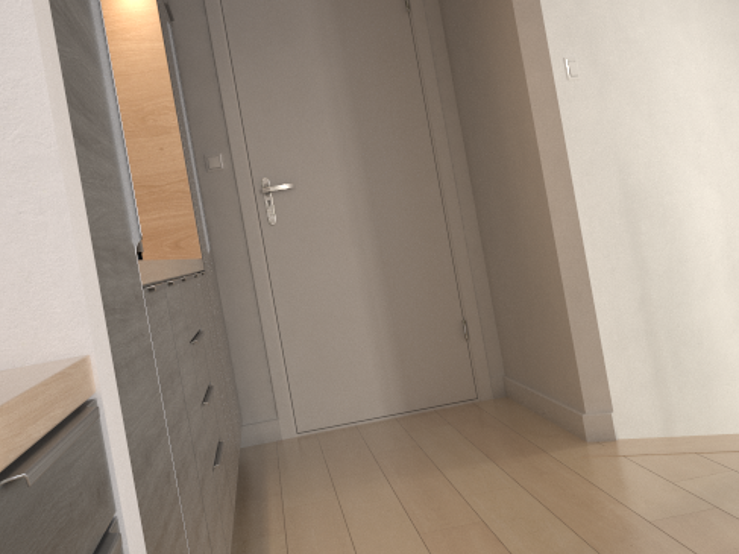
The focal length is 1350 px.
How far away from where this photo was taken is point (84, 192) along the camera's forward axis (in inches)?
64.3

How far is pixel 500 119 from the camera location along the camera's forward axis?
5.16 meters

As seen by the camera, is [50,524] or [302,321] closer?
[50,524]

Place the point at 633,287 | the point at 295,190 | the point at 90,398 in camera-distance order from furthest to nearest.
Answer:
1. the point at 295,190
2. the point at 633,287
3. the point at 90,398

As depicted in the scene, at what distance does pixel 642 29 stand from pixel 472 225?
140cm

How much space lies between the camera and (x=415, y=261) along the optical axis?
6082 mm

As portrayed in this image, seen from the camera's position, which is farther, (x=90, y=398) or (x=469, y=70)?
(x=469, y=70)

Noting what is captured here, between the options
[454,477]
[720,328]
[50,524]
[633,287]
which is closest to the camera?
[50,524]

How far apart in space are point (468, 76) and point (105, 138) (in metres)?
3.80

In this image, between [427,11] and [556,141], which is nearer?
[556,141]

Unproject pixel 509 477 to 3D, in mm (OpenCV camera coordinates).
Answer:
(440, 629, 4247)

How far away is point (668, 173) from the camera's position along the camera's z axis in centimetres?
504

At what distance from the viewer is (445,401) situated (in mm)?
6102

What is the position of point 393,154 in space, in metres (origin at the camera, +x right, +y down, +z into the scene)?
(0.11, -0.56, 6.07)

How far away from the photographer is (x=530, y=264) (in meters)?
5.09

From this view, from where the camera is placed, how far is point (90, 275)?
1.53 meters

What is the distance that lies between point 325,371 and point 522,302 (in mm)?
1103

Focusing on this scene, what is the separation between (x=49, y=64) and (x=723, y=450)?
3.03m

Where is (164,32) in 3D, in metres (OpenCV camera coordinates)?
(-0.75, -0.90, 4.94)

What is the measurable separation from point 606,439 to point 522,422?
750 millimetres

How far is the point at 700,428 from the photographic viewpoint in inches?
196

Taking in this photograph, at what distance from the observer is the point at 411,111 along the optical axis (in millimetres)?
6072

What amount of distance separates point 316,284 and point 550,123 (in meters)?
1.81
